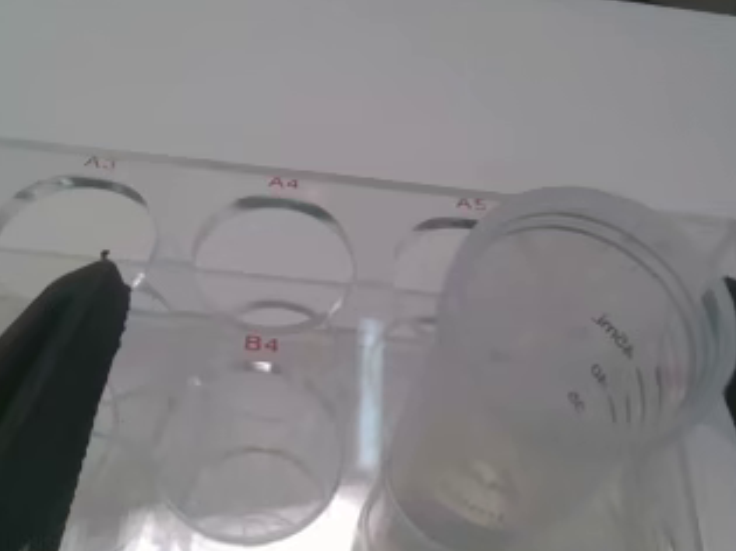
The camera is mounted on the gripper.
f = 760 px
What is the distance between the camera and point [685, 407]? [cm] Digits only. 8.1
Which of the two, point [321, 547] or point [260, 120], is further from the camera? point [260, 120]
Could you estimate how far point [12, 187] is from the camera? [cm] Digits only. 14.0
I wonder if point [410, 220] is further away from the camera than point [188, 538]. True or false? false
